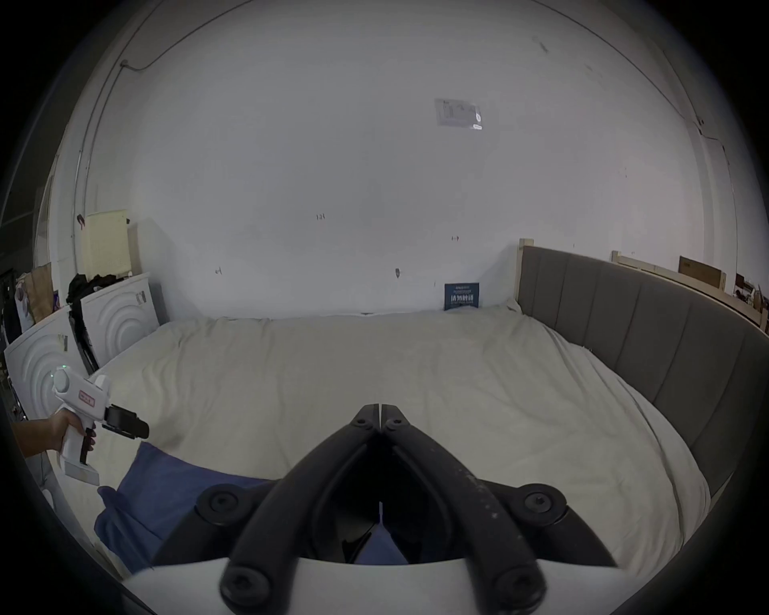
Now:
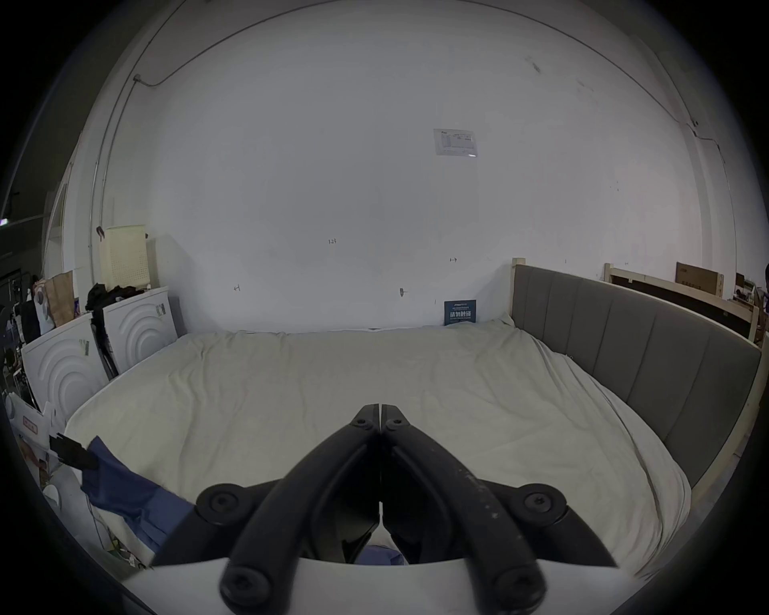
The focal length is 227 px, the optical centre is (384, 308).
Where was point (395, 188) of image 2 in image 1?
[392, 159]
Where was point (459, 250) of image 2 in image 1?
[462, 228]
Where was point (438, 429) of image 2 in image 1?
[445, 438]
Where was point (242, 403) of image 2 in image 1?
[214, 402]
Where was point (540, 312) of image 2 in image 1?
[552, 298]
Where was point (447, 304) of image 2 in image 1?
[448, 287]
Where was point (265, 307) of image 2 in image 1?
[249, 291]
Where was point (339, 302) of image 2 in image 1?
[328, 284]
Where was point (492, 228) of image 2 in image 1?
[497, 206]
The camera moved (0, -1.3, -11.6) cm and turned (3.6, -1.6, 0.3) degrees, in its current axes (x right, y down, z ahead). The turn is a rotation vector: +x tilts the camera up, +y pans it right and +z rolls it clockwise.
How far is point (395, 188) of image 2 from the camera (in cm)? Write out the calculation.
Same point in image 1: (392, 159)
Lens distortion: too large to triangulate
Depth: about 103.4 cm
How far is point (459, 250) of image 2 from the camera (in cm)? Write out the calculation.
Same point in image 1: (462, 228)
Lens distortion: small
With the camera's turn undone = (462, 228) rotated by (-3.6, 1.6, -0.3) degrees = (467, 243)
Shift in x = 467 - 459 = 8 px, too small to triangulate
Depth: about 109.9 cm
